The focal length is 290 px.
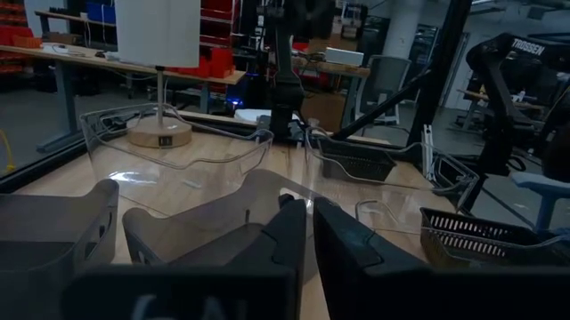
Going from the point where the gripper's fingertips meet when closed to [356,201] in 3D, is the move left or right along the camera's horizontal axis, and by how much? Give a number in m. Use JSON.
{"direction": "right", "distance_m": 0.119}

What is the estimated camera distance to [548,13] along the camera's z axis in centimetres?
406.4

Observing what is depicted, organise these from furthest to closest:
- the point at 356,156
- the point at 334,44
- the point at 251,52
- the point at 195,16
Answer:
1. the point at 251,52
2. the point at 334,44
3. the point at 356,156
4. the point at 195,16

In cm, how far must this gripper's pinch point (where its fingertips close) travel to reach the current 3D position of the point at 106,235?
26.3

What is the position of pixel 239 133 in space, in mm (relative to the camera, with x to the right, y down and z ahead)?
(-132, -79, 791)

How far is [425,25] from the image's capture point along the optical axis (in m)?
4.290

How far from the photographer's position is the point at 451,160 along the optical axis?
0.767 metres

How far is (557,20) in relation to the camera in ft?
13.291

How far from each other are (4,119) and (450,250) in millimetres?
3552

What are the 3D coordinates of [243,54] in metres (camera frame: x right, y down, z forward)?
(-0.408, -1.008, 2.686)

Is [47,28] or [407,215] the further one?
[47,28]

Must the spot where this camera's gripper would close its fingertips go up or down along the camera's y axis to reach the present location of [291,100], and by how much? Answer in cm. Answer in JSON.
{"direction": "up", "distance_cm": 17.4}

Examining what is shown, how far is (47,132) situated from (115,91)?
1491 mm

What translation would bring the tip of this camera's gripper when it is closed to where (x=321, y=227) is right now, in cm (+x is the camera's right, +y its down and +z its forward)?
(0.0, 0.1, -2.0)

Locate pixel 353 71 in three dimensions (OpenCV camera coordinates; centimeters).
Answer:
(47.6, -65.8, 208.0)

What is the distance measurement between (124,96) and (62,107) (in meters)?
1.331

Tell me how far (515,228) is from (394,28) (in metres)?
4.685

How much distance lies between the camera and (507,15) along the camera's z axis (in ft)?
13.724

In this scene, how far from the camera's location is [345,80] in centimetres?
248.4

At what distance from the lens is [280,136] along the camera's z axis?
76.2 centimetres

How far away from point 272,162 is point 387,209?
0.265m

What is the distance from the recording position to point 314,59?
2211mm

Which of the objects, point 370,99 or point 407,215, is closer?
point 407,215

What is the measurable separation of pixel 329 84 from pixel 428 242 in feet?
7.671

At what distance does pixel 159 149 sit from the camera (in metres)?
0.616

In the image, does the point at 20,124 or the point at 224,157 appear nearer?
the point at 224,157

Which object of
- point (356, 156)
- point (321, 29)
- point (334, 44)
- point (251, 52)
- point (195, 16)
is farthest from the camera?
point (251, 52)
